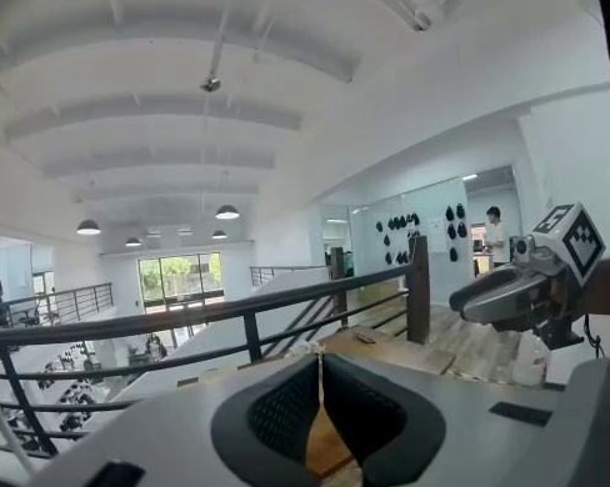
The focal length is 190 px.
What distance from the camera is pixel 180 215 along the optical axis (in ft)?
18.453

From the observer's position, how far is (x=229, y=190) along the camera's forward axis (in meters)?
5.440

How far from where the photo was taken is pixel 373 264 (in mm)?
4529

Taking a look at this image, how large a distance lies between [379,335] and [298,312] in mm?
1802

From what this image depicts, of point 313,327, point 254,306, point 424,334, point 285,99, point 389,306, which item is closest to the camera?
point 254,306

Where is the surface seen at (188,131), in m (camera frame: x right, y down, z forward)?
(-2.211, -2.147, 3.068)

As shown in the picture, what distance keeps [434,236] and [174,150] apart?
220.67 inches

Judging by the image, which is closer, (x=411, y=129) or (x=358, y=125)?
(x=411, y=129)

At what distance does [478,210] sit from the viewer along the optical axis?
4798 millimetres

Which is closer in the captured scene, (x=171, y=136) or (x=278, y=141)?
(x=171, y=136)

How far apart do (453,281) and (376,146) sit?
2.738m

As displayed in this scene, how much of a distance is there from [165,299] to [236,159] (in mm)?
5524

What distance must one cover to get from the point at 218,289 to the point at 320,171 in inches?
231.37

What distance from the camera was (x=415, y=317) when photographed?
154.6cm

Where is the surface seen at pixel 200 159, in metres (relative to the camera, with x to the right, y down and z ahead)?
(-2.361, -1.939, 3.896)

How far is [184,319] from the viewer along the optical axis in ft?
2.329

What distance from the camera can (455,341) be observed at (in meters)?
1.689

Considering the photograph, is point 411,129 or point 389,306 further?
point 389,306

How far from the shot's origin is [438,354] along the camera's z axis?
1.959 ft

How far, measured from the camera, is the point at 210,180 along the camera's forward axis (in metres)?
4.874

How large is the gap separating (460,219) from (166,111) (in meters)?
5.145

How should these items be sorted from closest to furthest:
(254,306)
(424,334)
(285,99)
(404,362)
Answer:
1. (404,362)
2. (254,306)
3. (424,334)
4. (285,99)

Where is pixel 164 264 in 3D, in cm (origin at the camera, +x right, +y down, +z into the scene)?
(-499.6, 63.6, 589.0)
